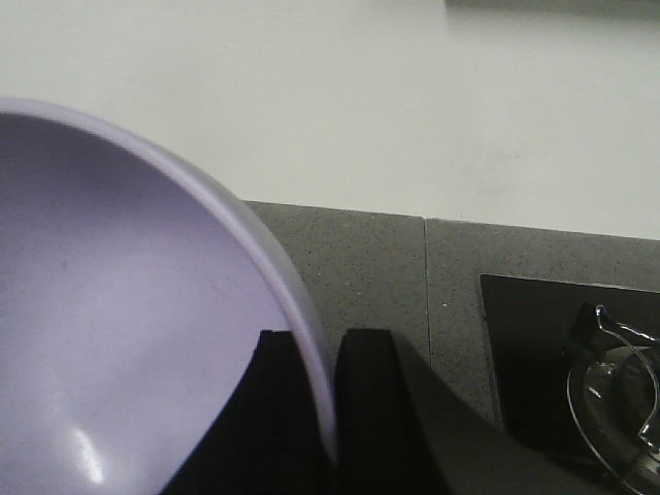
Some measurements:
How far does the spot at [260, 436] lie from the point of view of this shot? The camera is 7.8 centimeters from the spot at [260, 436].
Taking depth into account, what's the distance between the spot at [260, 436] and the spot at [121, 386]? Estimated: 9.5 centimeters.
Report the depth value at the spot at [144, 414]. About 15.5 centimeters.
